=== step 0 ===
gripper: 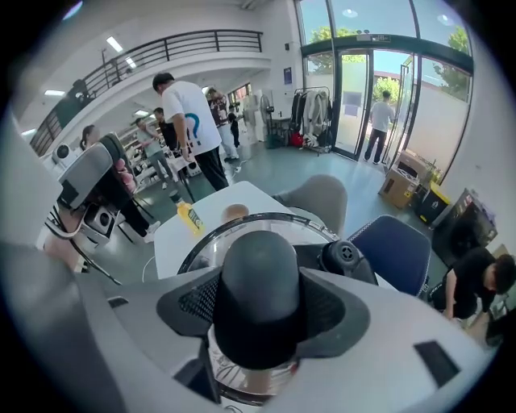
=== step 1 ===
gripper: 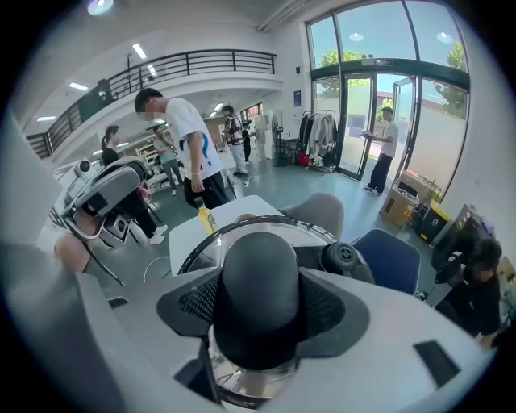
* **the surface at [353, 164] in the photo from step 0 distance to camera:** 2.6 meters
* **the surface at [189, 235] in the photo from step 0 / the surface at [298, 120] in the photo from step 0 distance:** 4.0 meters
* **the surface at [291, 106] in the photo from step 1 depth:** 3.6 meters
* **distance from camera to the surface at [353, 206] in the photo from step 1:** 2.1 meters
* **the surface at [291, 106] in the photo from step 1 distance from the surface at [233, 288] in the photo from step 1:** 5.3 meters
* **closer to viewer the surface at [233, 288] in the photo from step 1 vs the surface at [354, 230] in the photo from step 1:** the surface at [233, 288] in the photo from step 1
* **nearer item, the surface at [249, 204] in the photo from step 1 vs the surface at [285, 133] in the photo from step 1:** the surface at [249, 204] in the photo from step 1
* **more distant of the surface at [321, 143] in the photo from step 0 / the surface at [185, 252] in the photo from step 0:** the surface at [321, 143] in the photo from step 0
